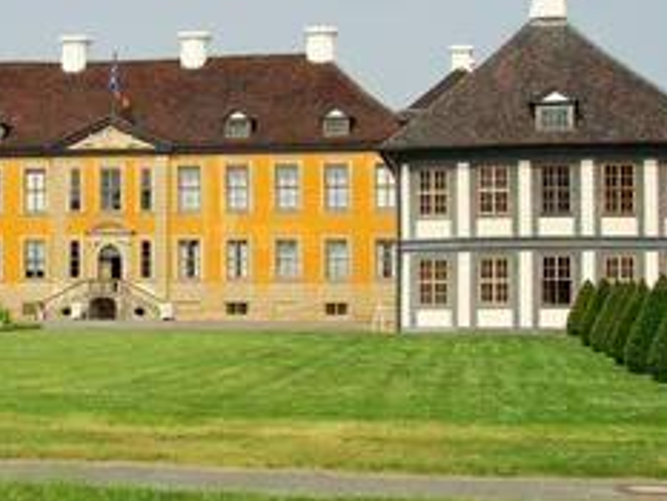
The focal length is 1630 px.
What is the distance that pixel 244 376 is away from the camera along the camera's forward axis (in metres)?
30.3

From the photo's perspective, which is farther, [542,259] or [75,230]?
[75,230]

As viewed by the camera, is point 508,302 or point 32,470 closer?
point 32,470

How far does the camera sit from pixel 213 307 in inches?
2855

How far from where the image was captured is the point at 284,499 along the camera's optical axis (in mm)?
14295

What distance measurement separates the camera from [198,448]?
59.1 feet

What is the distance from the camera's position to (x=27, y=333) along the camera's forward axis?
51052mm

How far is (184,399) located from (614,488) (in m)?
9.83

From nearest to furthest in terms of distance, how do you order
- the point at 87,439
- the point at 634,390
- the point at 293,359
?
the point at 87,439, the point at 634,390, the point at 293,359

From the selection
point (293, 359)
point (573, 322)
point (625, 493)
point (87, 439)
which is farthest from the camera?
point (573, 322)

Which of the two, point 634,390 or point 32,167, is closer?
point 634,390

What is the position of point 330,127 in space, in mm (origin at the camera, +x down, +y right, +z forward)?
(-5419, -137, 71984)

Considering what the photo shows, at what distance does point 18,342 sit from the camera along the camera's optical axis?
4360cm

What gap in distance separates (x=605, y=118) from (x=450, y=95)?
5275mm

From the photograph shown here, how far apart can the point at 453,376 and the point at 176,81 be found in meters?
46.3

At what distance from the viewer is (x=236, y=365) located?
3410 cm

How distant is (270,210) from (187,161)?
438cm

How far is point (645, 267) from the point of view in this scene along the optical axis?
56410 millimetres

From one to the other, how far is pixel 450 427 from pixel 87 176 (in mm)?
54355

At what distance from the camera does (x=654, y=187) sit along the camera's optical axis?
56536 millimetres

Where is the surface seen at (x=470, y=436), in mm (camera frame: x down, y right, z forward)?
(2203, 1610, 19680)

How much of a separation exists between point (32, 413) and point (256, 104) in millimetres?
52929

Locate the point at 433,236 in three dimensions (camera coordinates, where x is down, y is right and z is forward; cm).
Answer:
(-50, 339, 5644)
